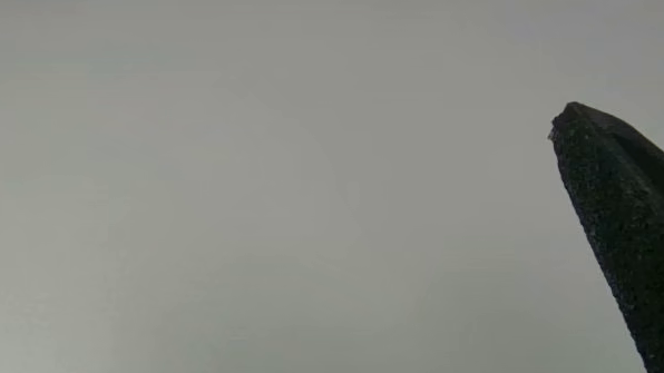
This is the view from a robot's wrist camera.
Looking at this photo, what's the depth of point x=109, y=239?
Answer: 0.271 m.
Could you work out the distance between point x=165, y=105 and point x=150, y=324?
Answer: 0.123 m.
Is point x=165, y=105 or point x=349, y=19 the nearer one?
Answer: Point x=165, y=105.
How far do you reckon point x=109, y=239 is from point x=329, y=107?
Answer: 0.124 m.
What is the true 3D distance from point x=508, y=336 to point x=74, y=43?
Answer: 0.255 m.
